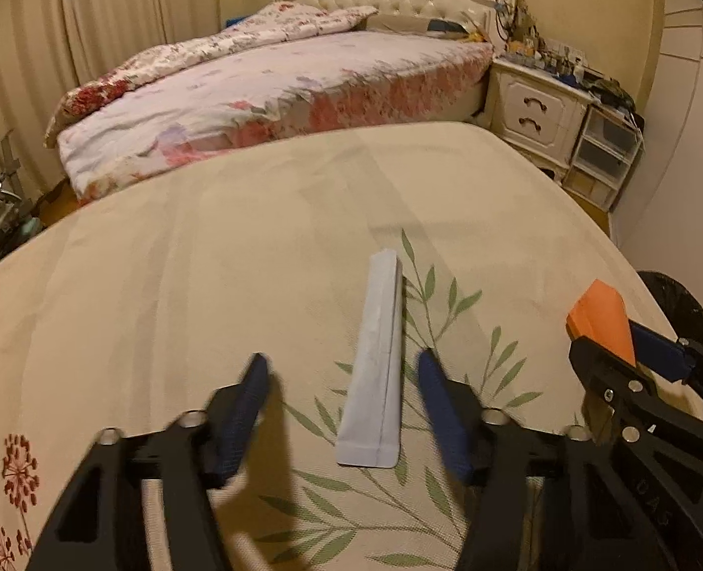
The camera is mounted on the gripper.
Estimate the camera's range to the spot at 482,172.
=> 8.4 in
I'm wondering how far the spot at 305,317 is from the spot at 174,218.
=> 5.1 in
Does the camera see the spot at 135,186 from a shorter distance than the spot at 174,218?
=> no
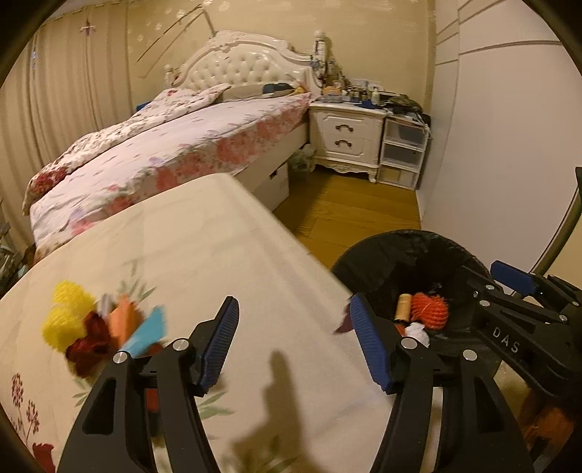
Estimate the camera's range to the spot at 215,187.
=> 11.9 in
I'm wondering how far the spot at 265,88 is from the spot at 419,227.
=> 55.6 in
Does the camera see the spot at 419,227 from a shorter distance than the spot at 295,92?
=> yes
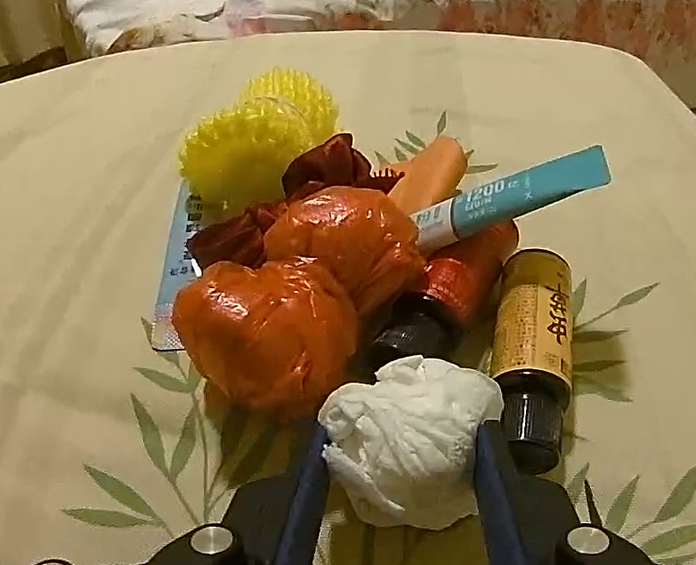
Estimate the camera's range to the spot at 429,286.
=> 6.2 in
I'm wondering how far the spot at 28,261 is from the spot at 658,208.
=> 11.1 in
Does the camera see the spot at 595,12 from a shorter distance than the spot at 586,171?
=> no
